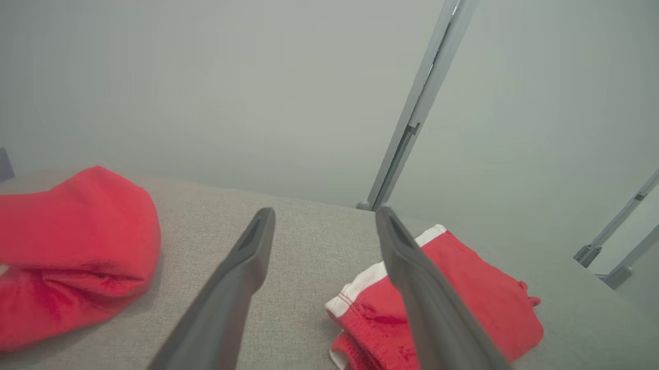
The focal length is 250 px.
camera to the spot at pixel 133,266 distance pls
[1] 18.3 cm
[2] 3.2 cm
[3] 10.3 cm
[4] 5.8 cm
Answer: [1]
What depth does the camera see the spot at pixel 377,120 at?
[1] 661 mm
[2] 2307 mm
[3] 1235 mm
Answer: [1]
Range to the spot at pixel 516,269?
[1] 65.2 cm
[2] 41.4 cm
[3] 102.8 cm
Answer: [2]
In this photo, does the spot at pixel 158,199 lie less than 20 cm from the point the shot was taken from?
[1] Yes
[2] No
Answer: [2]
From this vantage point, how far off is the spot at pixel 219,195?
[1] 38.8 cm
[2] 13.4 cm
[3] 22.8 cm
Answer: [1]
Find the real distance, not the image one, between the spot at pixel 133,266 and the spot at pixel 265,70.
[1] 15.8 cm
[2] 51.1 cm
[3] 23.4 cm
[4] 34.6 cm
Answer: [2]
